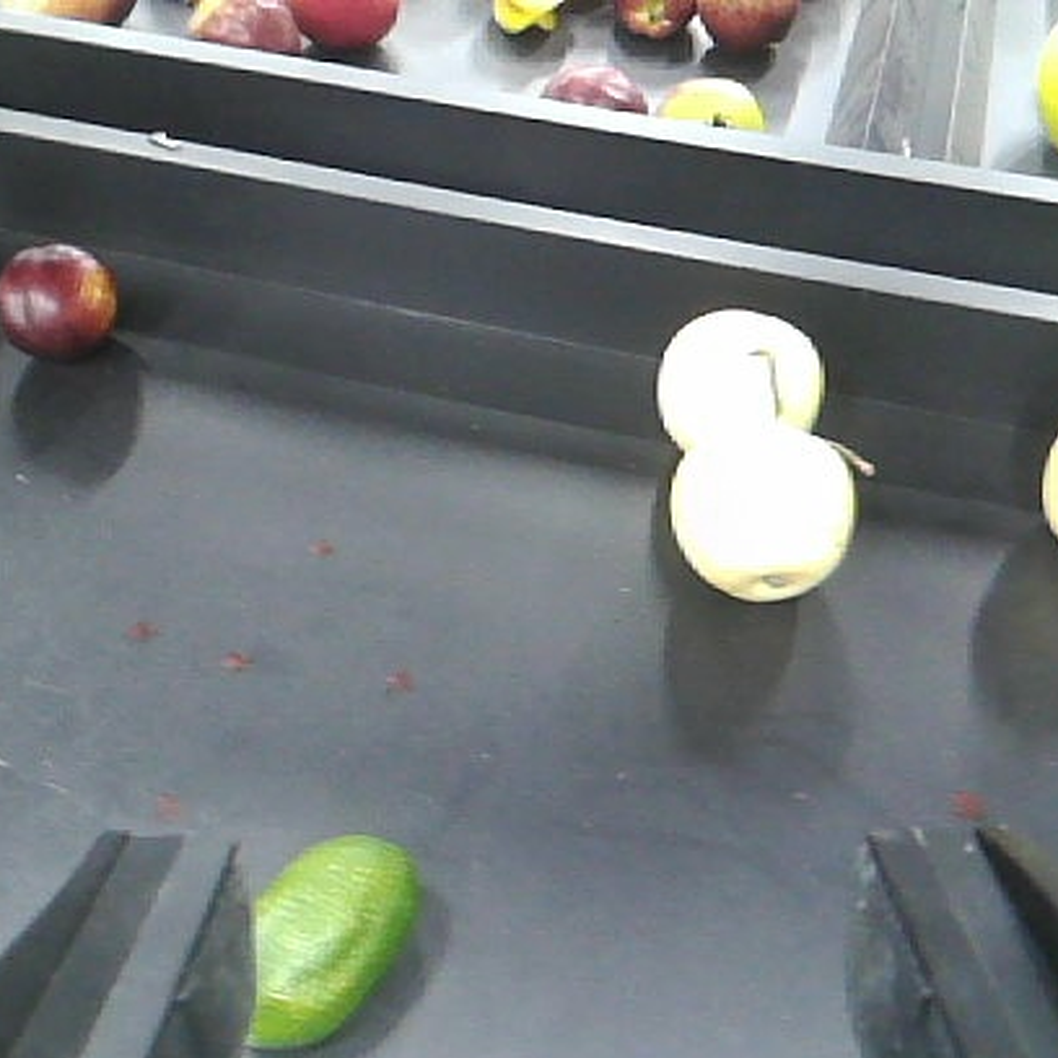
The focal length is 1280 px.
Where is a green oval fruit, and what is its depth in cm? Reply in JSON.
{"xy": [333, 940], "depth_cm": 43.8}
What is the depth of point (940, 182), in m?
0.748
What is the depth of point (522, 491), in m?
0.668
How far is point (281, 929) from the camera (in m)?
0.438
